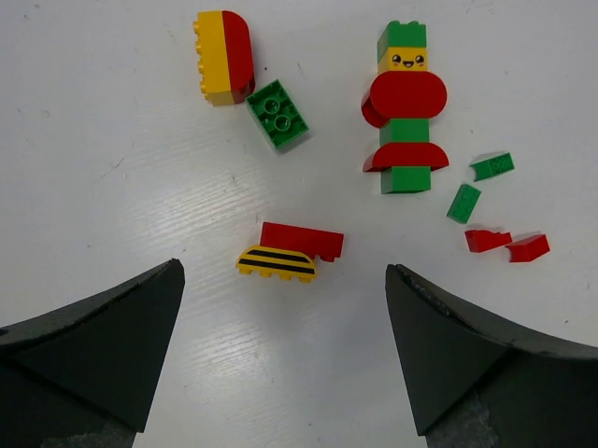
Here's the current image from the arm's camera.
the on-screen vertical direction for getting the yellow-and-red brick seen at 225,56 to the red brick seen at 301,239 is down
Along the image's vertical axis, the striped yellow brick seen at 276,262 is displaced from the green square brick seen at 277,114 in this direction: down.
